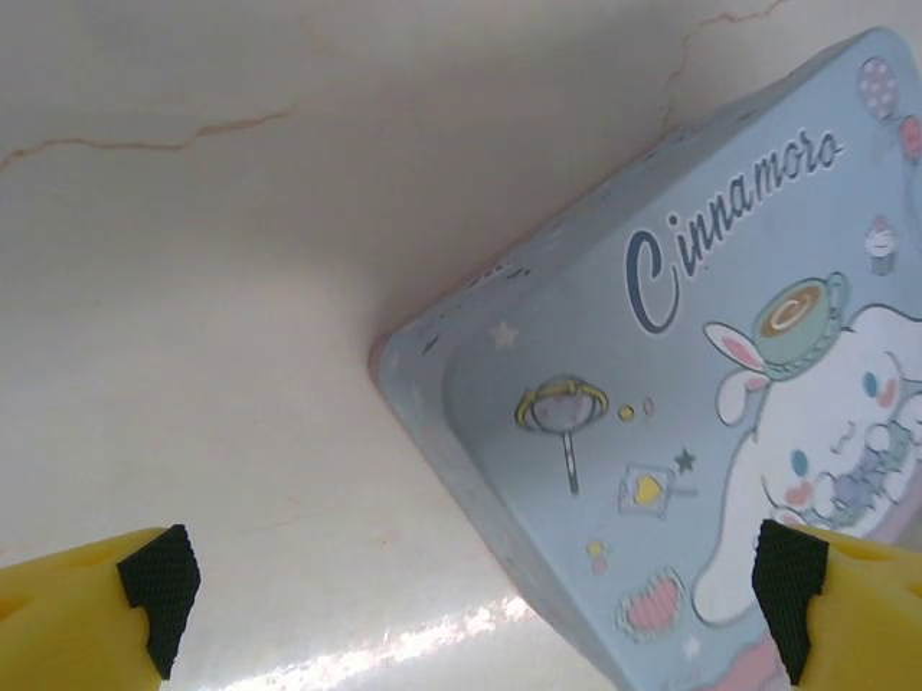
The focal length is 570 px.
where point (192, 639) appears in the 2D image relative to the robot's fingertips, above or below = below
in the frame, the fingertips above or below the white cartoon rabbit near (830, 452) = below
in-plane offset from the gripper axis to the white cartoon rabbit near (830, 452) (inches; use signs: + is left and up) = (-3.9, -1.0)
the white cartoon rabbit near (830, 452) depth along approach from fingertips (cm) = 5.9
